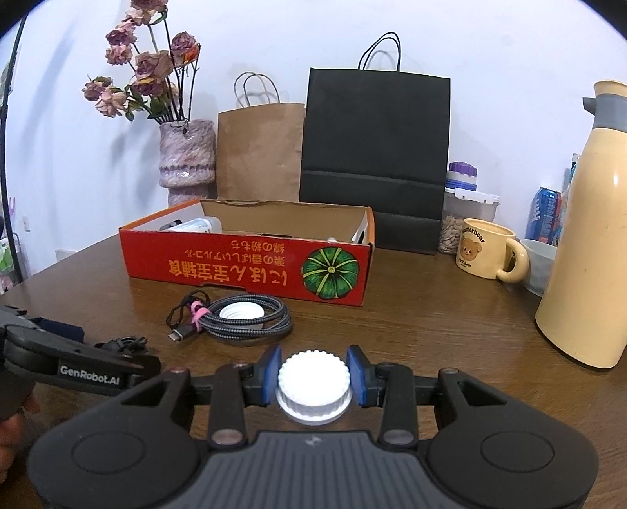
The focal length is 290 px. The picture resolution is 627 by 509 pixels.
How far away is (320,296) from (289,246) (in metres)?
0.065

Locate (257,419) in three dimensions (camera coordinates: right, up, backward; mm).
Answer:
(-36, -86, -167)

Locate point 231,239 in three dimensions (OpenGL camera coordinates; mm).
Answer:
(-89, 46, -301)

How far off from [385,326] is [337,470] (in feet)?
0.802

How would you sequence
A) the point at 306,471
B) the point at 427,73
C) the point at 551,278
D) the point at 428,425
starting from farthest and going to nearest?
the point at 427,73 → the point at 551,278 → the point at 428,425 → the point at 306,471

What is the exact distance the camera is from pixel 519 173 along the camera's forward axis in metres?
0.493

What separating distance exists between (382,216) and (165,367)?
41.6cm

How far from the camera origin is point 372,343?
25.6 cm

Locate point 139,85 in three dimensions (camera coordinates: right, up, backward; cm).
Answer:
(-34.0, 38.3, -38.9)

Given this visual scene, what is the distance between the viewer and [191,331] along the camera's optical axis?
0.236 meters

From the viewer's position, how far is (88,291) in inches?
12.19

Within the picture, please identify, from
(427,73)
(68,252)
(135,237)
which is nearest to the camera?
(135,237)

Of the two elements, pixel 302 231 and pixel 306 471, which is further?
pixel 302 231

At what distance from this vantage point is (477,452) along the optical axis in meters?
0.045

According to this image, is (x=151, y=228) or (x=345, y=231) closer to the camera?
(x=151, y=228)

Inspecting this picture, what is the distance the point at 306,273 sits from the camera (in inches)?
12.02

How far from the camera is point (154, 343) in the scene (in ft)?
0.763

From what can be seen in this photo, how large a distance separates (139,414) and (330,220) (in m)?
0.475

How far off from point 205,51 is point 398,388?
81.3cm

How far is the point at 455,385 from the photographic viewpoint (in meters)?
0.077

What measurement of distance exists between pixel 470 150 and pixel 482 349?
46.1 cm

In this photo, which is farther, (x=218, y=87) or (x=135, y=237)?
(x=218, y=87)

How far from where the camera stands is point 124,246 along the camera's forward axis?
33.3 cm
